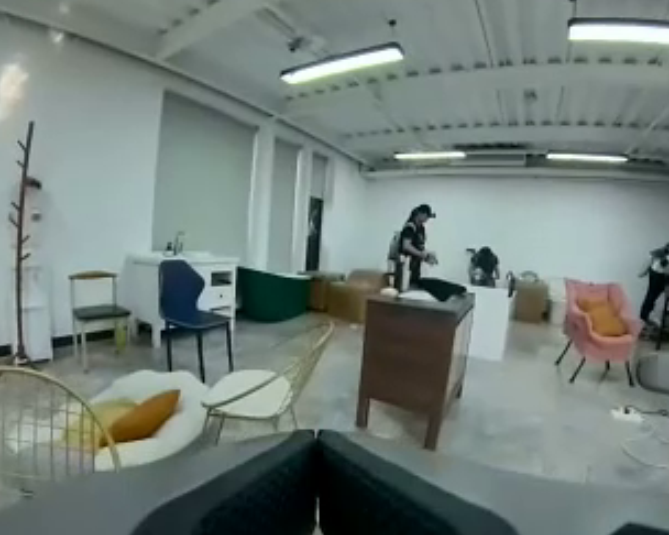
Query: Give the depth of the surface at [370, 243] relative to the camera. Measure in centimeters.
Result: It's 586 centimeters away.
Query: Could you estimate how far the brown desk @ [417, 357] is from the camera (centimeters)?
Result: Around 153 centimeters.
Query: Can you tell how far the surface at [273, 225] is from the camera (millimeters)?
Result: Maybe 4504 millimeters.
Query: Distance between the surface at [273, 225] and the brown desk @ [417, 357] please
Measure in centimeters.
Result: Close to 337 centimeters.
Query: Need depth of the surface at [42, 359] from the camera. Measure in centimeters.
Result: It's about 191 centimeters away.
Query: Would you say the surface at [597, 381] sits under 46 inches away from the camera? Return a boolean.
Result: False
